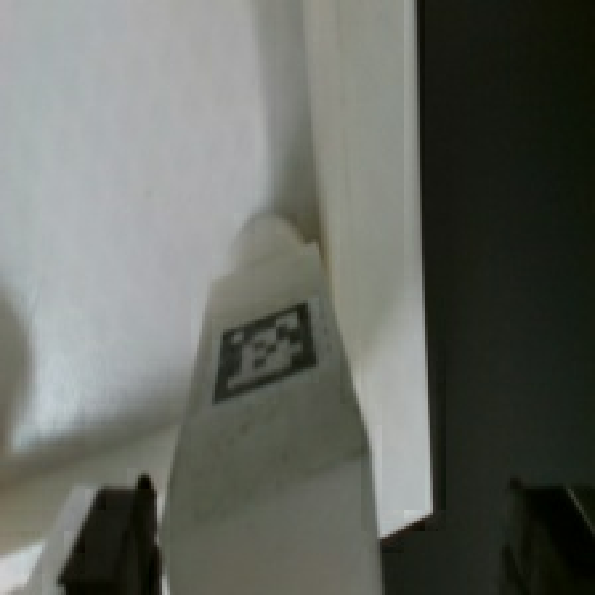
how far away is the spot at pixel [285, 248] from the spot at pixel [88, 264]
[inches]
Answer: 2.5
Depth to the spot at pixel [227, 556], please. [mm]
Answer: 64
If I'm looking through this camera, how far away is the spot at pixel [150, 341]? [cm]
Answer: 14.2
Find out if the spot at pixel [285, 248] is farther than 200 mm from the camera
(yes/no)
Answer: No
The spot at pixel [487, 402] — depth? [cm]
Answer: 16.6
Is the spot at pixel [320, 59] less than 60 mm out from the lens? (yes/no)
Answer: No
